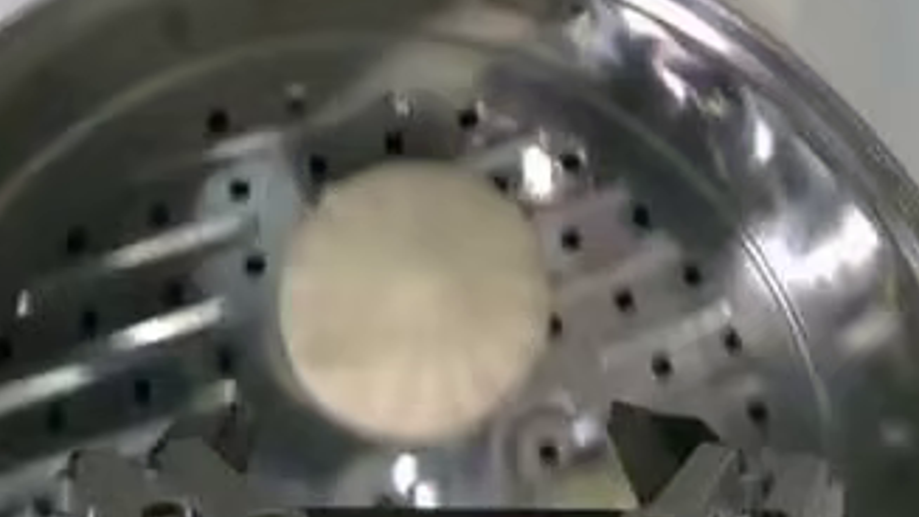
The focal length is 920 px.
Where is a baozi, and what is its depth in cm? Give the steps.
Location: (411, 304)
Edge pixels: (393, 446), (421, 158)
Apparent span = sqrt((421 - 393)^2 + (446 - 158)^2) = 289 px
Physical span ≈ 8.0 cm
Depth = focal length * physical span / apparent span = 920 * 8.0 / 289 = 25.5 cm
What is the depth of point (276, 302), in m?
0.271
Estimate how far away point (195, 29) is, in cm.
24.6
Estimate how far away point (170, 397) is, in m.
0.264
